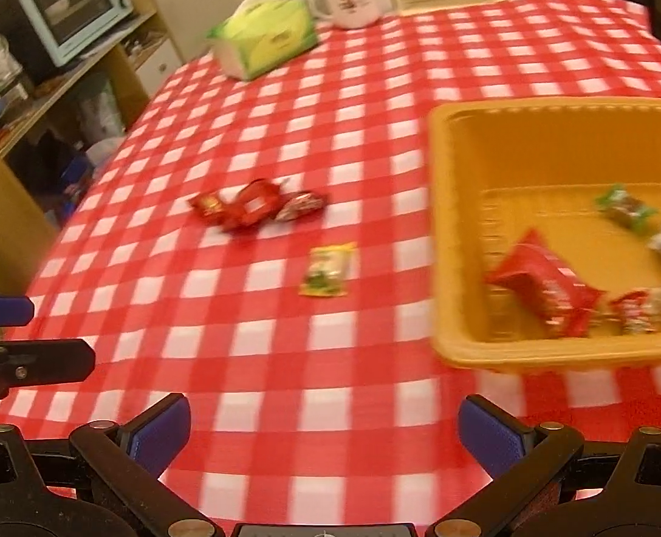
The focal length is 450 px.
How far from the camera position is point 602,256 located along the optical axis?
27.1cm

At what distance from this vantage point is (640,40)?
46.7 centimetres

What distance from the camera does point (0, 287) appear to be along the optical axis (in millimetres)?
1020

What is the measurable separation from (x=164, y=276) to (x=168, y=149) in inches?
9.67

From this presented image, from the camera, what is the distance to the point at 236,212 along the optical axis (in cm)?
36.7

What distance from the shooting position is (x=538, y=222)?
305mm

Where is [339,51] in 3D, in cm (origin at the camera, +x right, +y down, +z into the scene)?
(1.5, -31.6, 61.1)

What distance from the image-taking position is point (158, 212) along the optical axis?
0.451m

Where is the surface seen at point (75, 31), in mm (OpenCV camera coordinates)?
(-747, -714, 1061)

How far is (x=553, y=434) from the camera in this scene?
84 mm

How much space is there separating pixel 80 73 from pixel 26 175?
1.082 feet

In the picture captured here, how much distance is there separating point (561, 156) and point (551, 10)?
0.439m

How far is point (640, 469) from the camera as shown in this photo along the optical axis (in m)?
0.067

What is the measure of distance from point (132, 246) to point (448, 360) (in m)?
0.352

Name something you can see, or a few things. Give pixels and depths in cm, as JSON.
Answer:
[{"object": "orange basket", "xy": [453, 211], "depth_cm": 24.5}, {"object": "toaster oven", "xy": [73, 2], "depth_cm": 105.9}]

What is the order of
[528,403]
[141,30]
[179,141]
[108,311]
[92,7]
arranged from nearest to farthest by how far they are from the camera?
[528,403] → [108,311] → [179,141] → [92,7] → [141,30]

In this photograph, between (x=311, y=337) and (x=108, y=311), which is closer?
(x=311, y=337)

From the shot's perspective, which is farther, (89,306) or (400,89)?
(400,89)
